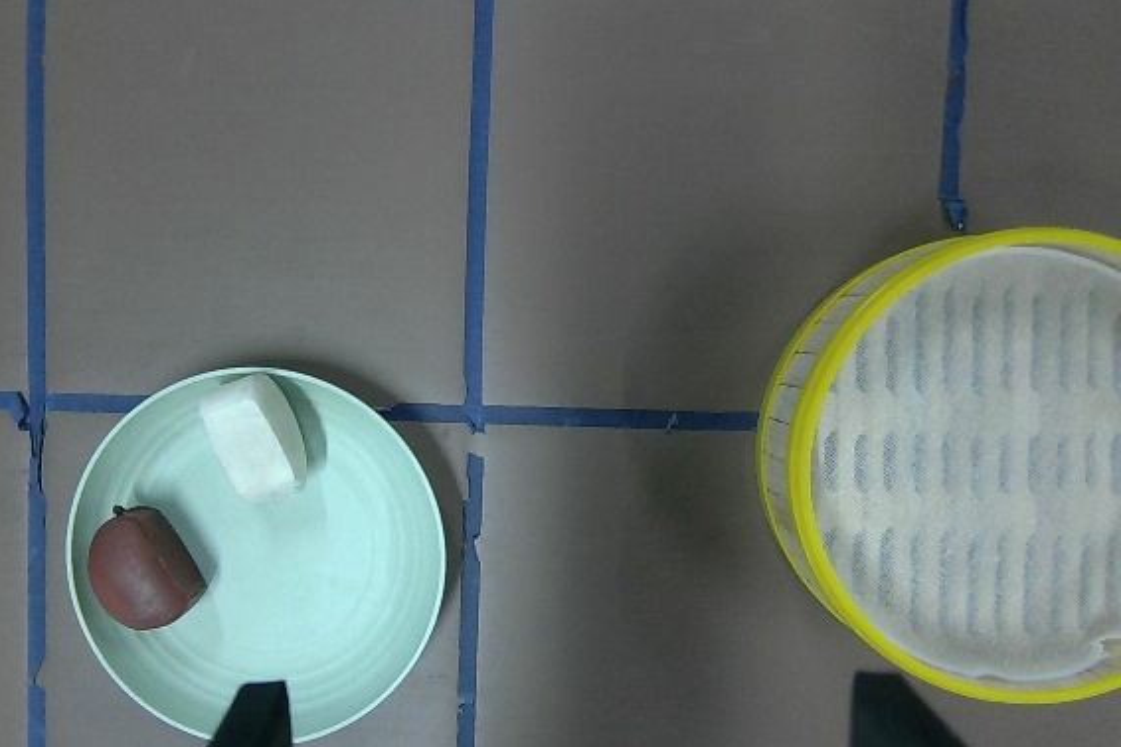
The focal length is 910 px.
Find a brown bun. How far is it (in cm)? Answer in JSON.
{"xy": [145, 568], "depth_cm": 47.0}
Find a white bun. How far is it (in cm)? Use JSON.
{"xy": [256, 433], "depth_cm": 46.8}
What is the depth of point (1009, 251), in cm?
44.2
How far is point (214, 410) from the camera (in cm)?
46.7
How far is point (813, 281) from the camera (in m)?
0.48
